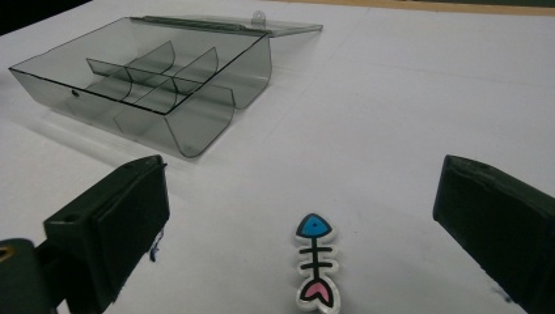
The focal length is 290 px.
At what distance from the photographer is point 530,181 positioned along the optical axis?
0.158 meters

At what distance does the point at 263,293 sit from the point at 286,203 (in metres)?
0.051

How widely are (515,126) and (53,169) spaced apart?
32.5cm

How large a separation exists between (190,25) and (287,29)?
0.126m

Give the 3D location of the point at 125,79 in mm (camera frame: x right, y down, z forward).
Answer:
(-139, -71, 260)

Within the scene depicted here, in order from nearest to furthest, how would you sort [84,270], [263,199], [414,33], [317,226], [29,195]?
[84,270] < [317,226] < [263,199] < [29,195] < [414,33]

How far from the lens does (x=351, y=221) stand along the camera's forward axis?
5.92 inches

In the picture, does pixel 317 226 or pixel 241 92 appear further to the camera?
pixel 241 92

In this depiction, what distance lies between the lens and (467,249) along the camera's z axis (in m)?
0.077

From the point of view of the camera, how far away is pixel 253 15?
396 mm

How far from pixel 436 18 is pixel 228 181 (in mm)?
319

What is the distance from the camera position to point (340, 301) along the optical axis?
0.402 feet

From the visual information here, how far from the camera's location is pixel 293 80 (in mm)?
260

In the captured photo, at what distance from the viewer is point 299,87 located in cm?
25.2

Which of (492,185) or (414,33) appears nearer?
(492,185)

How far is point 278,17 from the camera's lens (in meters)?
0.383

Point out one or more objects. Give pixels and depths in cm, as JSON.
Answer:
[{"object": "small fish-bone charm", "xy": [314, 259], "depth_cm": 12.9}, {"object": "box", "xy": [149, 79], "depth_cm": 24.8}]

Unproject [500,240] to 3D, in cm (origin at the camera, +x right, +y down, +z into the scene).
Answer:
(5.4, 2.0, 6.8)
